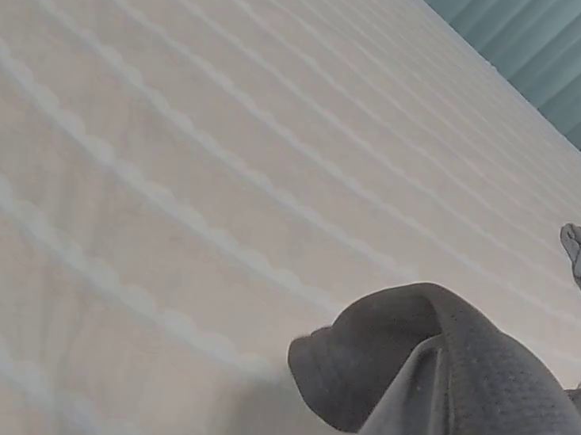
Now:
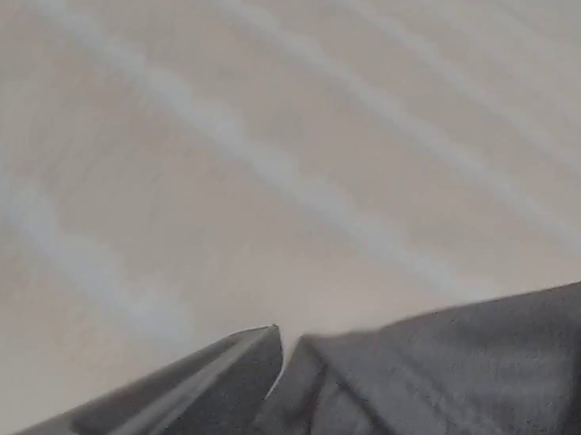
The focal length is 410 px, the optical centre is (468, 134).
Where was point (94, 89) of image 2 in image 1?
[176, 57]
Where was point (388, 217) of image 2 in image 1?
[294, 124]
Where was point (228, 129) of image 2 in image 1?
[230, 81]
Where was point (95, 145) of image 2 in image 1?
[181, 77]
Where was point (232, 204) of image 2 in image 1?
[235, 107]
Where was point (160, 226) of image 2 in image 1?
[210, 108]
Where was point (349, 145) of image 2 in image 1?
[278, 95]
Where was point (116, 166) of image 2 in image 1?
[191, 86]
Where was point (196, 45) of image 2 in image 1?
[211, 45]
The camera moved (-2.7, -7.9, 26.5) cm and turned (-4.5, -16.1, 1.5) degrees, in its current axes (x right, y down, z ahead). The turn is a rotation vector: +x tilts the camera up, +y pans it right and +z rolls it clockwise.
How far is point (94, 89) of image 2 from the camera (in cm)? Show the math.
Match in image 1: (176, 57)
Lens distortion: too large to triangulate
Depth by eye ~ 12.9 cm
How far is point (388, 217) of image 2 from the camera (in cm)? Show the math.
Match in image 1: (294, 124)
Lens distortion: too large to triangulate
Depth by eye ~ 18.2 cm
